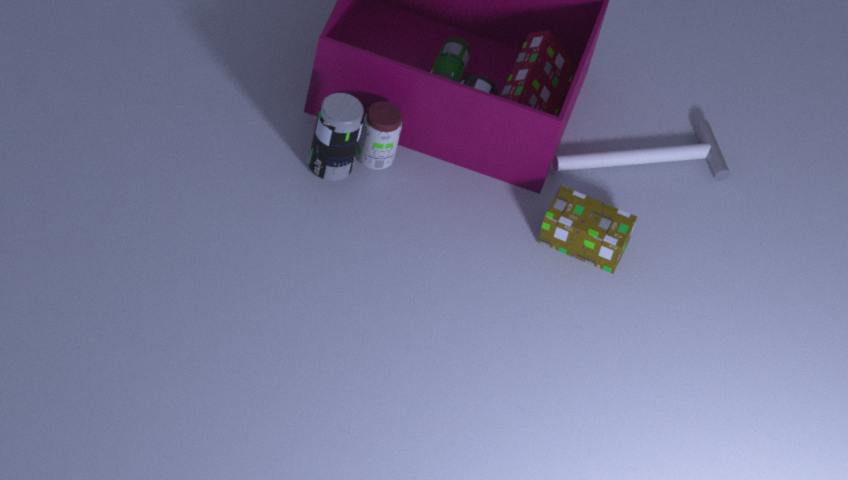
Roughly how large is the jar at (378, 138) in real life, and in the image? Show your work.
Real size ≈ 11.1 cm
Opposite edges: (371, 168), (387, 102)
Size in pixels = √((387 − 371)² + (168 − 102)²) = 68 px
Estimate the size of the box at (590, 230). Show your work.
Real size ≈ 13.2 cm
Opposite edges: (547, 213), (626, 245)
Size in pixels = √((626 − 547)² + (245 − 213)²) = 85 px
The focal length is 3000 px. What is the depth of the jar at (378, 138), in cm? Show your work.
Depth = focal length × real size / size in pixels = 3000 × 11.1 / 68 = 489.7 cm
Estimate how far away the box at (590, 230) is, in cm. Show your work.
Depth = focal length × real size / size in pixels = 3000 × 13.2 / 85 = 465.9 cm
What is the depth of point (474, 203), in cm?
472.3
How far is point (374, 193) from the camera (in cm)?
470.0
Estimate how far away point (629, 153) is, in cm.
481.8
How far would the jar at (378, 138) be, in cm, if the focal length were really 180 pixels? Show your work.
Depth = focal length × real size / size in pixels = 180 × 11.1 / 68 = 29.4 cm
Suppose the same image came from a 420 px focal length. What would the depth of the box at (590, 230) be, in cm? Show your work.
Depth = focal length × real size / size in pixels = 420 × 13.2 / 85 = 65.2 cm
